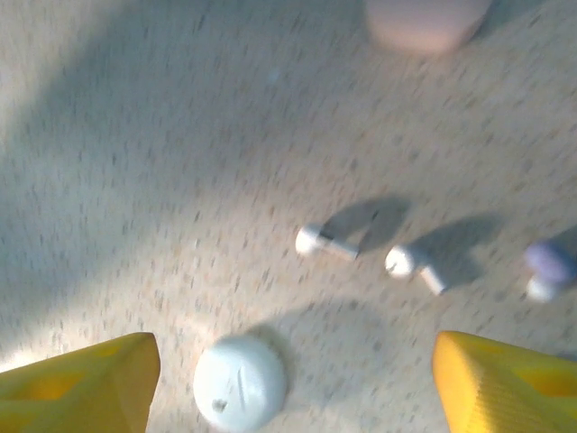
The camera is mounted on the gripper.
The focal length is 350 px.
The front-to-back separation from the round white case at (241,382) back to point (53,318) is 5.7 centimeters.
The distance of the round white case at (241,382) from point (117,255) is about 11.4 centimeters.
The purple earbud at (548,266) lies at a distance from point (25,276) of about 30.9 centimeters.
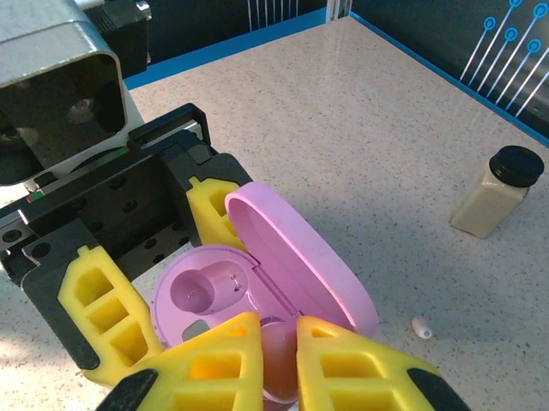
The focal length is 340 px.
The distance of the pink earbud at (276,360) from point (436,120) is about 51.5 centimeters.
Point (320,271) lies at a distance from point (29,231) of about 10.5 centimeters.
